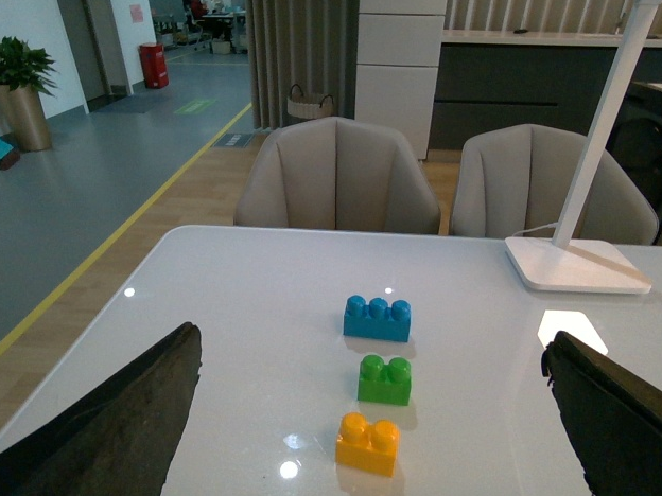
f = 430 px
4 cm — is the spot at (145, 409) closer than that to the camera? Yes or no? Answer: no
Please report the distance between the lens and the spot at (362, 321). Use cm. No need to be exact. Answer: about 60 cm
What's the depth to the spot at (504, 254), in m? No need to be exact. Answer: about 0.84 m
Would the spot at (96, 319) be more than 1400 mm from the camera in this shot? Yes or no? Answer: no
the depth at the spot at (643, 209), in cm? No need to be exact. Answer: about 93 cm
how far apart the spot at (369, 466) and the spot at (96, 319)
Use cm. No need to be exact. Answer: about 48 cm
